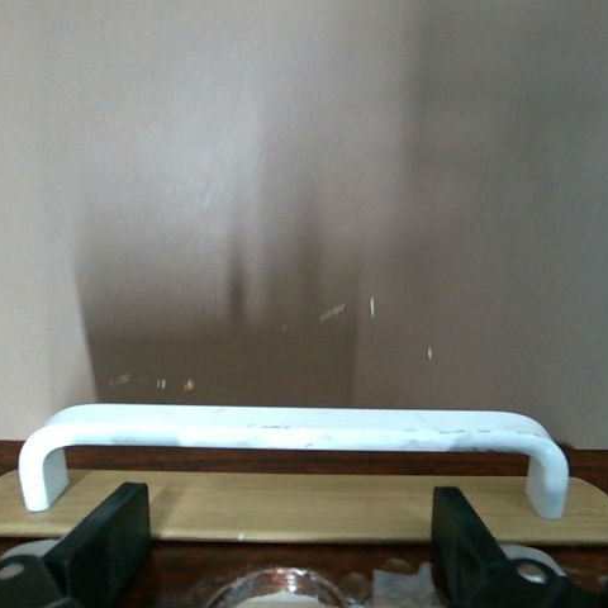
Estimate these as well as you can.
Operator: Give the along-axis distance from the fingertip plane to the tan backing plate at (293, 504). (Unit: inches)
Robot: 0.5 inches
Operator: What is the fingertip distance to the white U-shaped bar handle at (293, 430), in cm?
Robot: 2.5 centimeters
